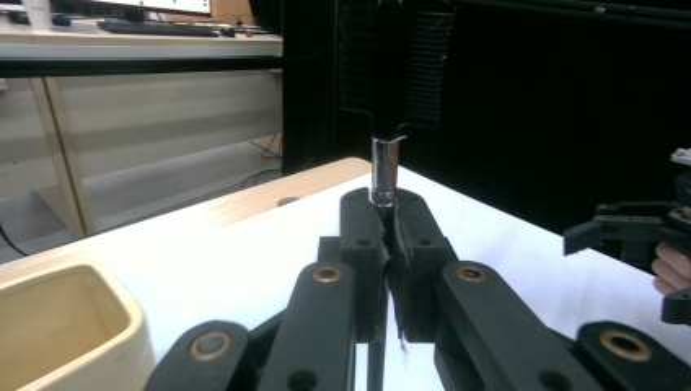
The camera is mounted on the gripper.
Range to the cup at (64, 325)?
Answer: 22.5 cm
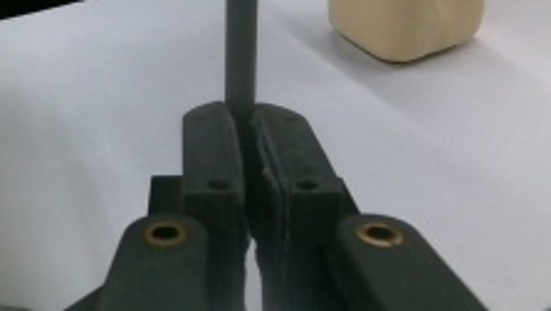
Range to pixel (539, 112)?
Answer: 32.2 cm
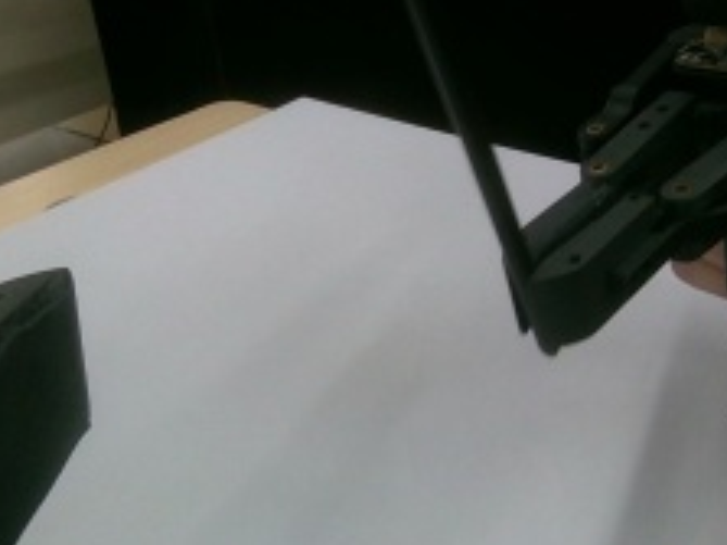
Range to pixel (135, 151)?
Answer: 60.5 cm
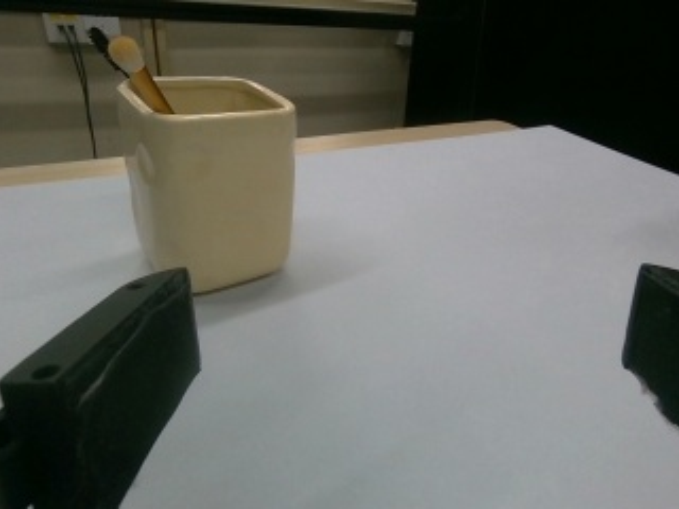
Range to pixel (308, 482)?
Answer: 19.0 cm
